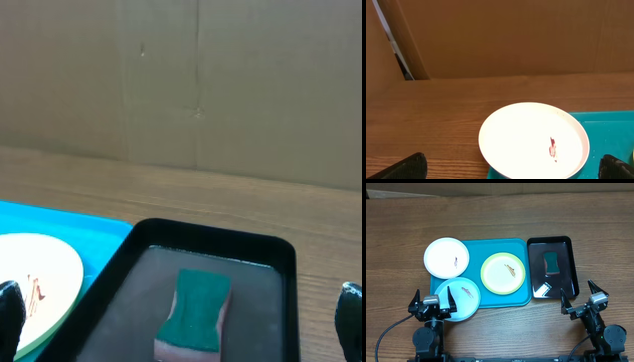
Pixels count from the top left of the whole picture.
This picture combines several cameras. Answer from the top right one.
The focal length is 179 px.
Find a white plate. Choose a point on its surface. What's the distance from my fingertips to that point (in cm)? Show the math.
Where the fingertips would meet: pixel (511, 162), depth: about 9.5 cm
White plate: pixel (532, 141), depth: about 32.1 cm
Forward = object depth - fingertip depth = 32.1 - 9.5 = 22.6 cm
Right of the fingertips: about 3.6 cm
Down from the fingertips: about 4.2 cm
Straight-line distance = sqrt(forward^2 + right^2 + down^2) = sqrt(22.6^2 + 3.6^2 + 4.2^2) = 23.3 cm
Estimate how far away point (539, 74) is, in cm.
62.5
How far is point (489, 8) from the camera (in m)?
0.54
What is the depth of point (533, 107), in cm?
36.7
